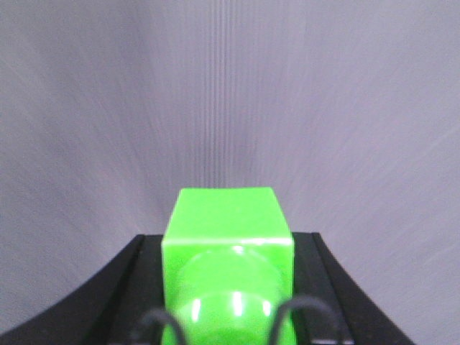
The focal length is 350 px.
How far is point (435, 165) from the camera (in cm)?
18.4
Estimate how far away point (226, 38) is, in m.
0.188
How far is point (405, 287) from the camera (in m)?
0.191
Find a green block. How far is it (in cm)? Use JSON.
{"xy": [227, 246], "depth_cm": 8.9}
